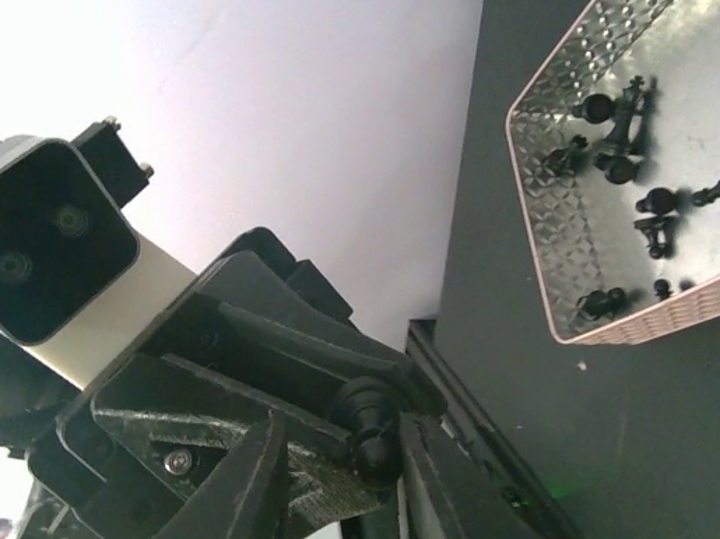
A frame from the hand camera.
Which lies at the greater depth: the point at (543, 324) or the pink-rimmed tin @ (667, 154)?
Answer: Farther: the point at (543, 324)
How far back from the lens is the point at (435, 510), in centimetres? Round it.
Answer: About 7 cm.
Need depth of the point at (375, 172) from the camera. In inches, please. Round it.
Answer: Close to 26 in.
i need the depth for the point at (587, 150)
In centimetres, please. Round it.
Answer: Close to 38 cm.
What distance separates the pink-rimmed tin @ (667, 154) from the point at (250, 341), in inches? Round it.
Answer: It comes to 11 in.
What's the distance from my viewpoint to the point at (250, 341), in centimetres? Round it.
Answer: It's about 13 cm away.
